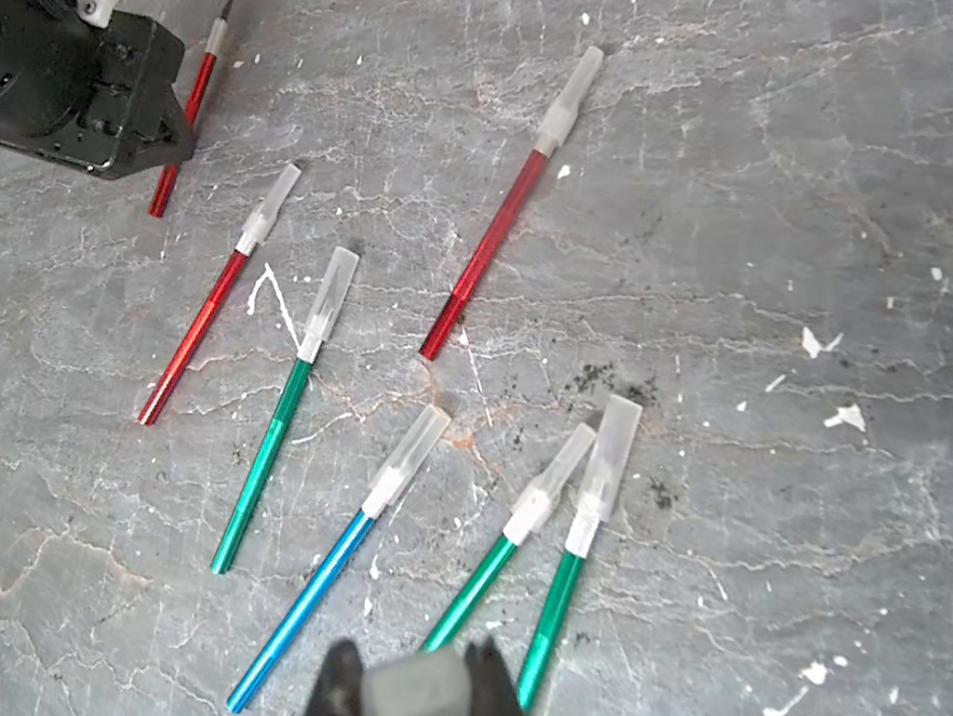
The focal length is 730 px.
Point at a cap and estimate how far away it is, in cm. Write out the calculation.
Position in the image: (534, 507)
Edges: (512, 542), (584, 423)
Span in the image = sqrt((584 - 512)^2 + (542 - 423)^2) = 139 px
Actual span ≈ 4.7 cm
Depth = focal length * actual span / span in the image = 730 * 4.7 / 139 = 24.7 cm
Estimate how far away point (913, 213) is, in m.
0.242
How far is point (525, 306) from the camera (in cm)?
29.5
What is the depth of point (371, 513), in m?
0.289
